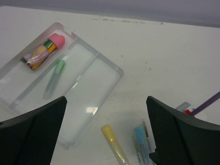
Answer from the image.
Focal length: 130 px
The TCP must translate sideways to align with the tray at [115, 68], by 0.8 inches to the right.
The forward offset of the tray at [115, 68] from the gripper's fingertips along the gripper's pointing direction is 9.4 inches.
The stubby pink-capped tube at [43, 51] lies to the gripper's left.
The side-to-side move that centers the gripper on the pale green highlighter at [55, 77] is 6.0 inches to the left.
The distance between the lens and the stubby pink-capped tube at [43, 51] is 14.3 inches.
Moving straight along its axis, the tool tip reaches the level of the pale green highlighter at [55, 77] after 7.3 inches.
